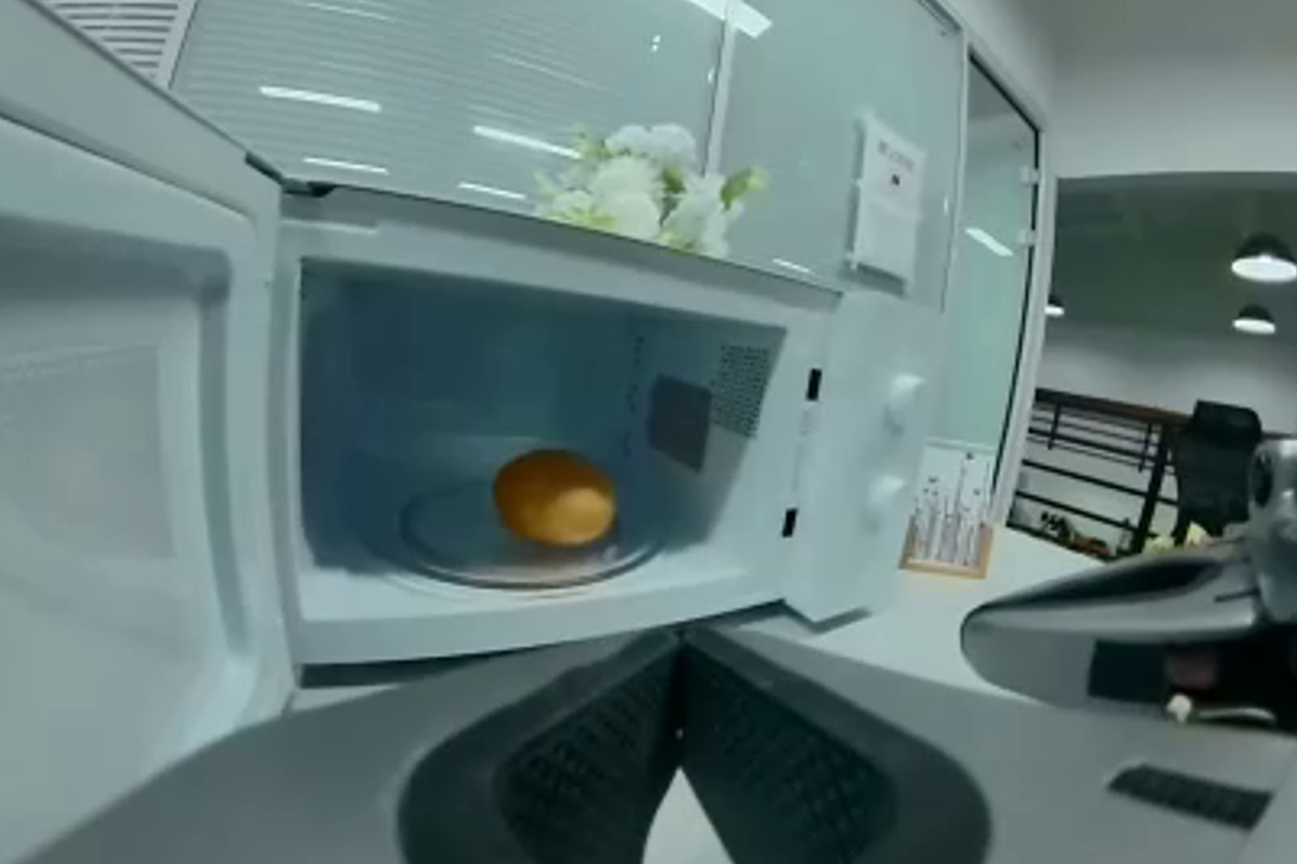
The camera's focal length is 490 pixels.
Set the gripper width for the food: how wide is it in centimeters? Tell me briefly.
Something like 8.2 cm.
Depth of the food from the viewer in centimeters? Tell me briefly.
30.5 cm.
